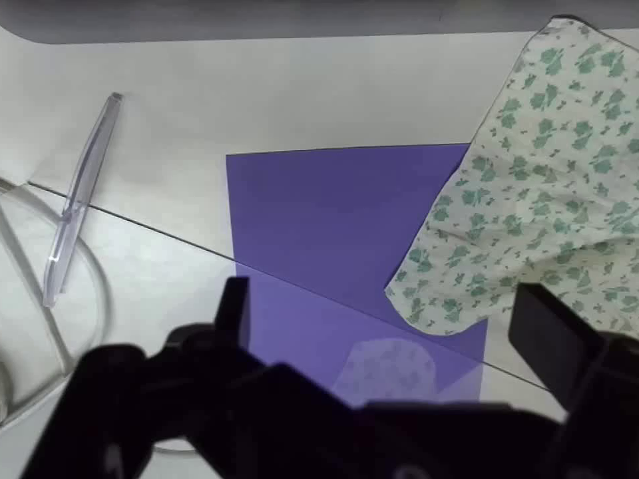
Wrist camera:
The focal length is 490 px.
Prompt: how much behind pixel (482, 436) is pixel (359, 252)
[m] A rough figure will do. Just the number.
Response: 0.39

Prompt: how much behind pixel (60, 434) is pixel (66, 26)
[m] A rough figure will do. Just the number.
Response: 0.29

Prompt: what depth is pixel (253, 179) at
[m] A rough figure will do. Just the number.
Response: 0.44

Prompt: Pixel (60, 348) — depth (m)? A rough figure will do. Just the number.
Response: 0.46

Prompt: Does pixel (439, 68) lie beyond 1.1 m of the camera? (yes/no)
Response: No

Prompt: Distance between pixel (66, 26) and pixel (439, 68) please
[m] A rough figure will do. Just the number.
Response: 0.31

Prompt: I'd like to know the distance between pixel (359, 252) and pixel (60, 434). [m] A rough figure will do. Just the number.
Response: 0.41

